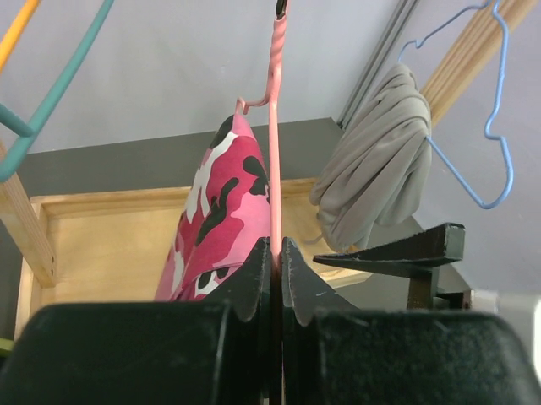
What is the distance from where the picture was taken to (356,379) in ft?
0.096

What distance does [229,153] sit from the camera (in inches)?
12.10

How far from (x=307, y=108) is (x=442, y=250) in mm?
791

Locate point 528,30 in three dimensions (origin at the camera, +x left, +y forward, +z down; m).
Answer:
(-0.463, 0.596, -0.315)

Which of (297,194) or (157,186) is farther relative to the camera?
(297,194)

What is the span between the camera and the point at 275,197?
0.144 meters

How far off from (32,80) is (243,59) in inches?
15.16

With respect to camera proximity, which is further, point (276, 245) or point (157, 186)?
point (157, 186)

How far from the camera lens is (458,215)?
2.559ft

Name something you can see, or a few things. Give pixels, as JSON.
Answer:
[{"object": "pink hanger", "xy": [275, 126]}]

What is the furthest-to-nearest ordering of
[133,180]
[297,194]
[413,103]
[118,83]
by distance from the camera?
[297,194] > [133,180] > [118,83] > [413,103]

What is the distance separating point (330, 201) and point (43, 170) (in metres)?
0.543

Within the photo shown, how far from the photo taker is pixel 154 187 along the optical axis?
67.0 cm

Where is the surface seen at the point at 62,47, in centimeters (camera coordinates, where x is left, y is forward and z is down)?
(34.1, 52.3, -25.0)

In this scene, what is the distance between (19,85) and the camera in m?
0.537

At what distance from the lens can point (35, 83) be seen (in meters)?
0.545

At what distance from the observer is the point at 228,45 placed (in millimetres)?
657

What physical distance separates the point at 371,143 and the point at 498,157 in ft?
1.332
